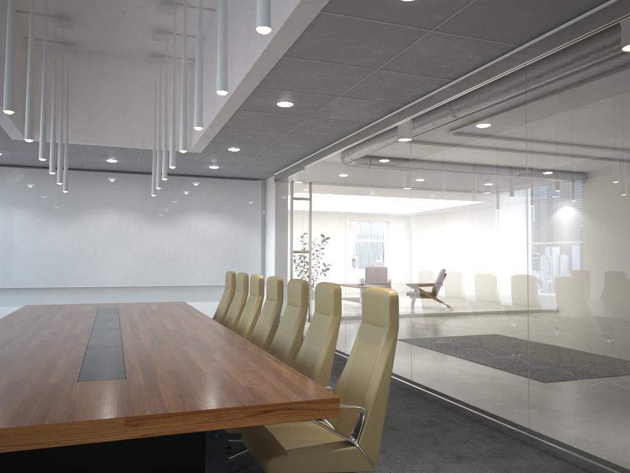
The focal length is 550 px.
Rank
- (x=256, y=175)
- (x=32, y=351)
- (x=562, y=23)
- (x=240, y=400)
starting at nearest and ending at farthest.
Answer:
(x=240, y=400) → (x=32, y=351) → (x=562, y=23) → (x=256, y=175)

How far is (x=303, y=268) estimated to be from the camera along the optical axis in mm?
10448

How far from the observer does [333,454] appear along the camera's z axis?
3316 millimetres

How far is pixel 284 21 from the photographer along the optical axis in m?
4.37

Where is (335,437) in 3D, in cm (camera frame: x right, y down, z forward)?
(14, 132, 360)

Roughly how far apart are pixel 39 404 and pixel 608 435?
12.4 ft

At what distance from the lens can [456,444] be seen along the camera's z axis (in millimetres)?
4736

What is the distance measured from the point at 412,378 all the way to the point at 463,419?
1.17 m

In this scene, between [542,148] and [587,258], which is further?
[542,148]

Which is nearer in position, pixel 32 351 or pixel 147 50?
pixel 32 351

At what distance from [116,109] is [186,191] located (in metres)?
3.50

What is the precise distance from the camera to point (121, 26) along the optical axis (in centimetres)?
802

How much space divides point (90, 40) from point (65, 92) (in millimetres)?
982

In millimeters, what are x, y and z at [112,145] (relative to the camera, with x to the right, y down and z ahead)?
(-3422, -1532, 9211)

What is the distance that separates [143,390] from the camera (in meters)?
2.92

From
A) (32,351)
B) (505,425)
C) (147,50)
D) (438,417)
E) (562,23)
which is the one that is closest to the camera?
(32,351)

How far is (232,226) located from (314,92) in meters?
6.98

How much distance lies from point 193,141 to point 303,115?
278 cm

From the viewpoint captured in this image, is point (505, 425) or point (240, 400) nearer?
point (240, 400)

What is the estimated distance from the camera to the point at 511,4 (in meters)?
4.06

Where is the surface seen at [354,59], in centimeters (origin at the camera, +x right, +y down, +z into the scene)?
(37, -169, 520)

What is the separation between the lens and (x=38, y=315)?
6638mm

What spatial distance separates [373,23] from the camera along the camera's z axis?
174 inches
